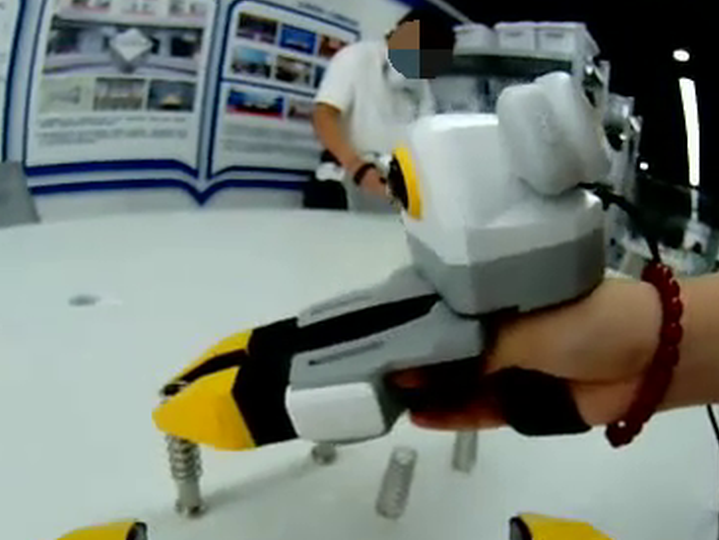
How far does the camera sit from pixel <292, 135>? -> 252.7 cm
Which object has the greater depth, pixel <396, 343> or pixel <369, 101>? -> pixel <369, 101>
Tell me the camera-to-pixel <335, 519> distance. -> 19.3 cm
